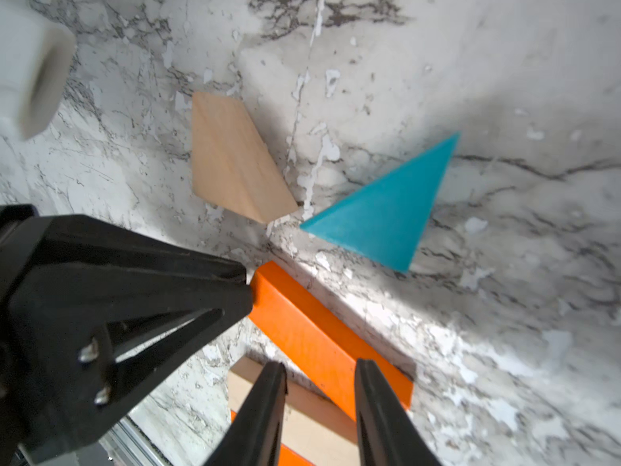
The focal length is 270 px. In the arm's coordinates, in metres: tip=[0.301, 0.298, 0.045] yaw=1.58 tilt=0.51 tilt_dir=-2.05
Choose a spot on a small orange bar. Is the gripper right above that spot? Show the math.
Small orange bar: at (306, 331)
Spot straight below the gripper: (344, 330)
Offset right in the picture: about -0.017 m
Offset up in the picture: about -0.002 m
Picture right, in the arm's axes = (cos(yaw), sin(yaw)) = (cos(1.58), sin(1.58)) = (-0.009, 1.000)
Picture up, in the arm's axes = (-sin(yaw), cos(yaw)) = (-1.000, -0.009)
Move = offset right * picture right + offset up * picture up = -0.017 * (-0.009, 1.000) + (-0.002) * (-1.000, -0.009) = (0.002, -0.017) m
Goal = tip + move = (0.301, 0.298) + (0.002, -0.017) = (0.303, 0.281) m
Length of the move = sqrt(0.002^2 + (-0.017)^2) = 0.017 m
Lined up (within 0.02 m)? 0.017 < 0.02, so yes
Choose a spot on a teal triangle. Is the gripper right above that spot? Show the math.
Teal triangle: at (375, 222)
Spot straight below the gripper: (344, 330)
Offset right in the picture: about 0.016 m
Offset up in the picture: about 0.054 m
Picture right, in the arm's axes = (cos(yaw), sin(yaw)) = (cos(1.58), sin(1.58)) = (-0.009, 1.000)
Picture up, in the arm's axes = (-sin(yaw), cos(yaw)) = (-1.000, -0.009)
Move = offset right * picture right + offset up * picture up = 0.016 * (-0.009, 1.000) + 0.054 * (-1.000, -0.009) = (-0.054, 0.016) m
Goal = tip + move = (0.301, 0.298) + (-0.054, 0.016) = (0.247, 0.314) m
Length of the move = sqrt((-0.054)^2 + 0.016^2) = 0.056 m
Lined up (within 0.02 m)? 0.056 >= 0.02, so no
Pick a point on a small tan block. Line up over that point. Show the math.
Small tan block: at (235, 172)
Spot straight below the gripper: (344, 330)
Offset right in the picture: about -0.040 m
Offset up in the picture: about 0.066 m
Picture right, in the arm's axes = (cos(yaw), sin(yaw)) = (cos(1.58), sin(1.58)) = (-0.009, 1.000)
Picture up, in the arm's axes = (-sin(yaw), cos(yaw)) = (-1.000, -0.009)
Move = offset right * picture right + offset up * picture up = -0.040 * (-0.009, 1.000) + 0.066 * (-1.000, -0.009) = (-0.066, -0.041) m
Goal = tip + move = (0.301, 0.298) + (-0.066, -0.041) = (0.235, 0.257) m
Length of the move = sqrt((-0.066)^2 + (-0.041)^2) = 0.078 m
Already lined up (within 0.02 m)? 0.078 >= 0.02, so no
